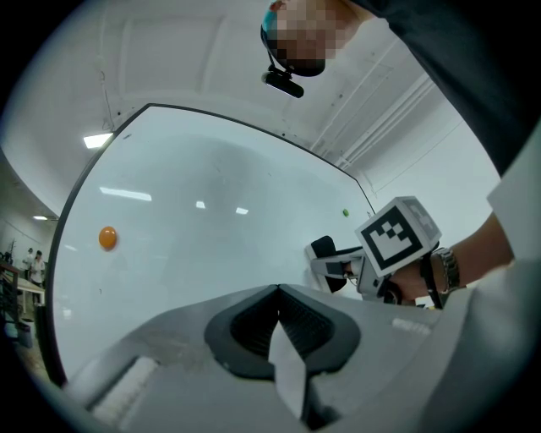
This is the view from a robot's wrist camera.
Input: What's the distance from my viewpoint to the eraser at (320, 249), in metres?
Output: 0.233m
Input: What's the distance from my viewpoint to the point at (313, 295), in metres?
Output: 0.081m
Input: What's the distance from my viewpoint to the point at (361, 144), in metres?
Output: 1.687m
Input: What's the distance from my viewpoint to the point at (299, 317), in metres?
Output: 0.073m
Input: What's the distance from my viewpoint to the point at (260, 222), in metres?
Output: 0.242m
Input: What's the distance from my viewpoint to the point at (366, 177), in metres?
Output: 2.060m
